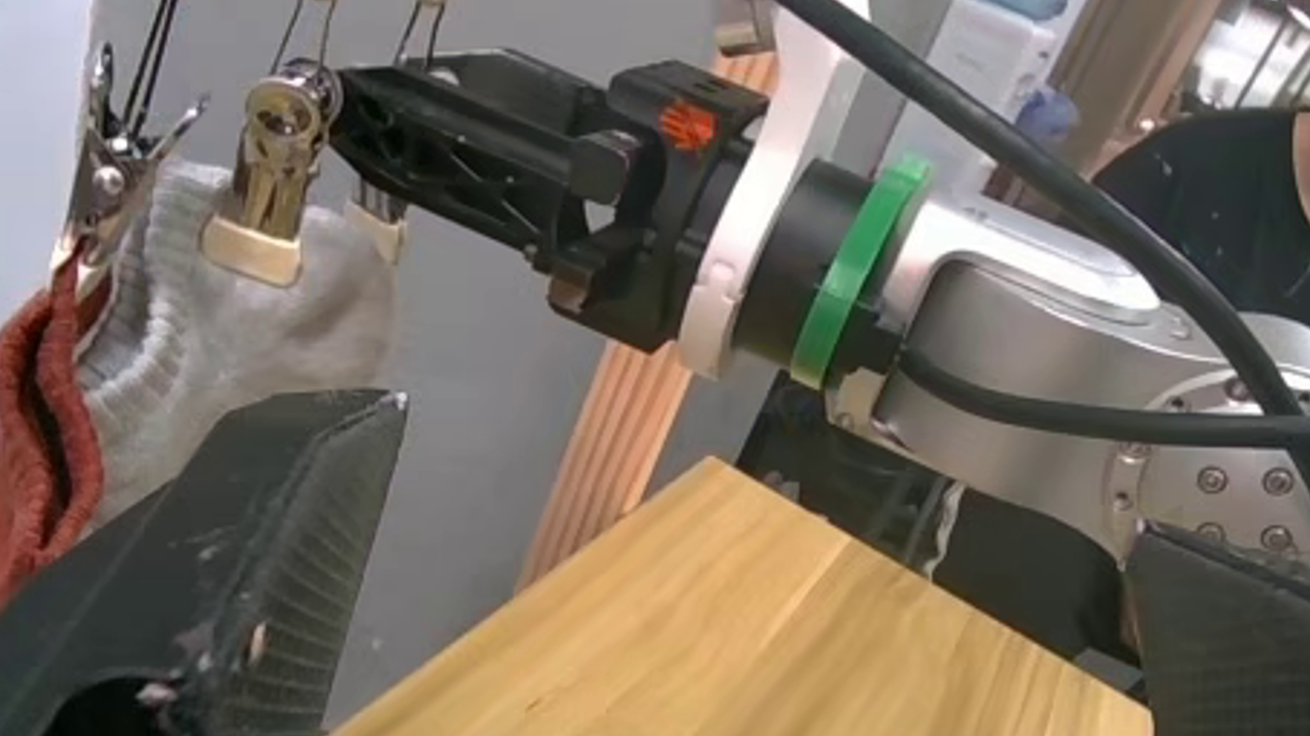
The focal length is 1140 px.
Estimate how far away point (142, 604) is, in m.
0.07
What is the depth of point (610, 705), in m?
0.52
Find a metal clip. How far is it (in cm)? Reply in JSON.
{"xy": [252, 235], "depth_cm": 24.4}
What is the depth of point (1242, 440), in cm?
20.7
